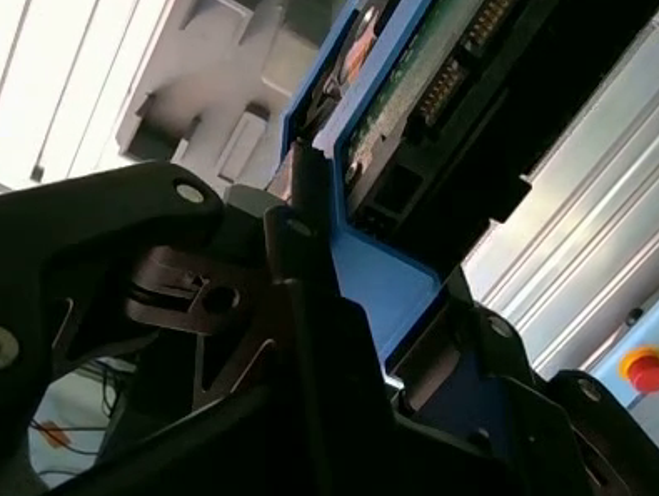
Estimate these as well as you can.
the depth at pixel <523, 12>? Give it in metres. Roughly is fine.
0.12 metres
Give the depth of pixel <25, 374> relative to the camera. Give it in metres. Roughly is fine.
0.07 metres
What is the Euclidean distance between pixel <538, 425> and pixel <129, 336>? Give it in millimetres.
63 millimetres
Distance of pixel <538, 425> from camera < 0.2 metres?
Yes
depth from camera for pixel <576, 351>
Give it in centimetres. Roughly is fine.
57 centimetres
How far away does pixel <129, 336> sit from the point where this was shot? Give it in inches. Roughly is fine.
4 inches
